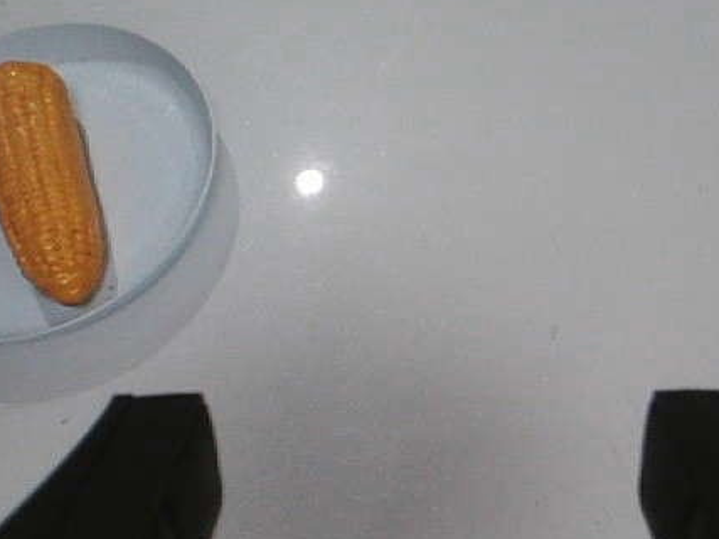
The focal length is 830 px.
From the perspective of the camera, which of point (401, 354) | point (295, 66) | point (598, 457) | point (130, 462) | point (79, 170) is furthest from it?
point (295, 66)

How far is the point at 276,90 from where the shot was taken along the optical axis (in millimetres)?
451

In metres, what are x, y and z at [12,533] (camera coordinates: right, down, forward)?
(-0.034, 0.026, 0.087)

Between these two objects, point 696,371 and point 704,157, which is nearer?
point 696,371

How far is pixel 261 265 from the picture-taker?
408 mm

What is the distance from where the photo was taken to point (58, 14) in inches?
19.35

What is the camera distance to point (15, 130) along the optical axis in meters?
0.40

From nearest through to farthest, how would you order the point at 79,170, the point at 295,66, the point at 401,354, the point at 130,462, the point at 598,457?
the point at 130,462
the point at 598,457
the point at 401,354
the point at 79,170
the point at 295,66

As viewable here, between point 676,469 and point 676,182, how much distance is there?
1.093 ft

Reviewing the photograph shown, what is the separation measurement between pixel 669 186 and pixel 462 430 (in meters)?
0.16

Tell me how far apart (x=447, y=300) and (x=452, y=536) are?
0.342 feet

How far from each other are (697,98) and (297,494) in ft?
0.92

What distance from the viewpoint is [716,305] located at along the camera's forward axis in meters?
0.37

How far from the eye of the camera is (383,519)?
35.4cm

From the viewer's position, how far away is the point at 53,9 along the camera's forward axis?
493 millimetres

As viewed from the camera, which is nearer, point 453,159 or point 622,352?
point 622,352

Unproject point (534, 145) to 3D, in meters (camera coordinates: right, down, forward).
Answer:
(0.090, -0.063, 0.419)

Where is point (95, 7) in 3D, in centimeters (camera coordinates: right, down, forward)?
(-15.4, -15.3, 49.0)

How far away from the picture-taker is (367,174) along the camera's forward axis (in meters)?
0.42

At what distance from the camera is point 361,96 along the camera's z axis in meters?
0.44

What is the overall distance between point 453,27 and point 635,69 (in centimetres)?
10.2

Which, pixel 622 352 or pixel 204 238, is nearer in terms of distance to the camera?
pixel 622 352

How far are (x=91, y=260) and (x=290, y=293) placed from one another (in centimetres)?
9.2
